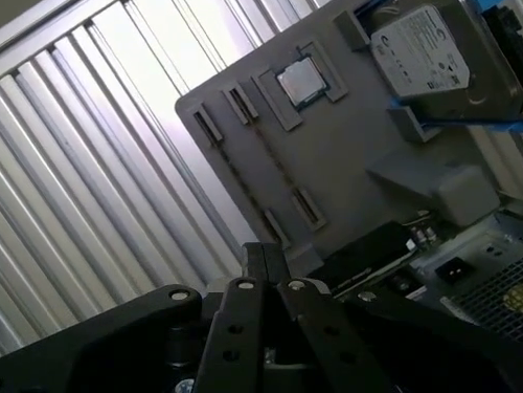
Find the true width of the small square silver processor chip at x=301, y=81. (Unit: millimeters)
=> roughly 33 mm
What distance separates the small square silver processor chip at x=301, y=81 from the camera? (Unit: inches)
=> roughly 13.8 in
